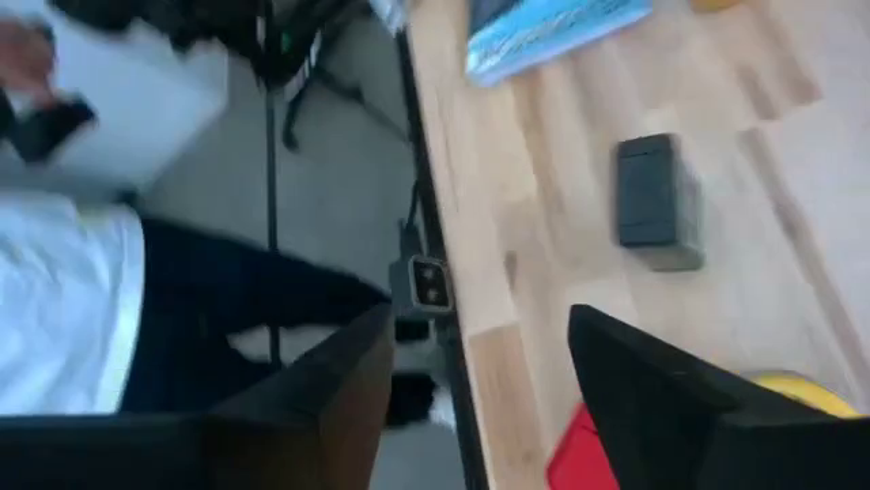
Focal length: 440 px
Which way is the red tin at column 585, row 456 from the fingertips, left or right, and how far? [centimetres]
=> right 5.7 centimetres
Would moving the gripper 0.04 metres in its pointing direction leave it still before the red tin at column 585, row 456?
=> yes
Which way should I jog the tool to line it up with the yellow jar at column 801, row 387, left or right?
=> right
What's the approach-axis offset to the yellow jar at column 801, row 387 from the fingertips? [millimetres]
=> 29 millimetres
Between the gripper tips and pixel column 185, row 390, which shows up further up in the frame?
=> the gripper tips
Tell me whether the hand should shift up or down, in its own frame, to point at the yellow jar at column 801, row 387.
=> down
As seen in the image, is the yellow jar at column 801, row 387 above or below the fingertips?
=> below
